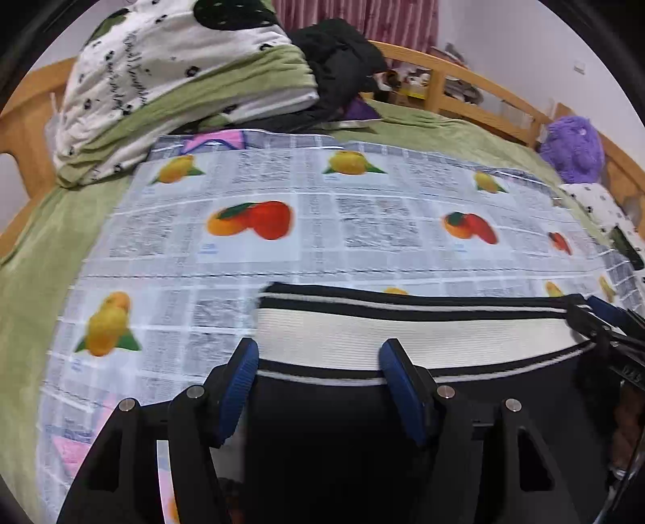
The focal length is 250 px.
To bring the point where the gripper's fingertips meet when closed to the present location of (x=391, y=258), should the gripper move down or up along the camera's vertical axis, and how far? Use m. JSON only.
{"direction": "up", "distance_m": 0.054}

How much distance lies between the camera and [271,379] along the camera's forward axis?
0.118 meters

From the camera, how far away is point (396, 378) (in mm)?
95

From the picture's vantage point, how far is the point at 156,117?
0.977 ft

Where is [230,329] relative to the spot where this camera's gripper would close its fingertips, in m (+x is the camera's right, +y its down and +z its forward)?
(-0.062, 0.000, 0.036)

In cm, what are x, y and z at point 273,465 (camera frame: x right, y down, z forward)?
(-2.2, 9.0, 9.5)

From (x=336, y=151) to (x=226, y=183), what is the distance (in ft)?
0.562

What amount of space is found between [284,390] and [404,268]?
149 millimetres

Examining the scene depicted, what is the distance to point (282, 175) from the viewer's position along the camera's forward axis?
0.940 feet

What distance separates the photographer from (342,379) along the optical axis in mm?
116

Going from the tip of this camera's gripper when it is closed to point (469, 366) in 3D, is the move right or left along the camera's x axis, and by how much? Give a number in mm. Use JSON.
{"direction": "right", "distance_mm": 88}

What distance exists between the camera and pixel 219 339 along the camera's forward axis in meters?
0.161

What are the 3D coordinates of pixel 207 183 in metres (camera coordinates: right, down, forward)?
(-0.140, -0.123, 0.274)

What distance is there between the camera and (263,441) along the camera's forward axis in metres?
0.102

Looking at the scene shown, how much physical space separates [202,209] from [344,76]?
16.28 inches

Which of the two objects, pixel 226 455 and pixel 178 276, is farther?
pixel 178 276

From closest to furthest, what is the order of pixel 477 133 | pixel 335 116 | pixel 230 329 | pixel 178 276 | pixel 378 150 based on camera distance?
pixel 230 329 → pixel 178 276 → pixel 378 150 → pixel 335 116 → pixel 477 133

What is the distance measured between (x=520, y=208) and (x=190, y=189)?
50.8cm

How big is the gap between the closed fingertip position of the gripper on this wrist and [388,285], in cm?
9.5

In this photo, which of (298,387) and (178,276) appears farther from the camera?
(178,276)

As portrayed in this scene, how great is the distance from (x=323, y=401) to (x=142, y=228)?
255 mm

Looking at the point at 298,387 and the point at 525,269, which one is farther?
the point at 525,269

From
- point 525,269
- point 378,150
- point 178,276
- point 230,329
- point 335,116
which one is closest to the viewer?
point 230,329

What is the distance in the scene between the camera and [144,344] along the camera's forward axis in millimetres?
150

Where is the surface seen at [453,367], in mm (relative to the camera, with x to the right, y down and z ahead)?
(76, 49, 118)

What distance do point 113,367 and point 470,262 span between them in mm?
339

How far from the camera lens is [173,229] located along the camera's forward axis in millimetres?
222
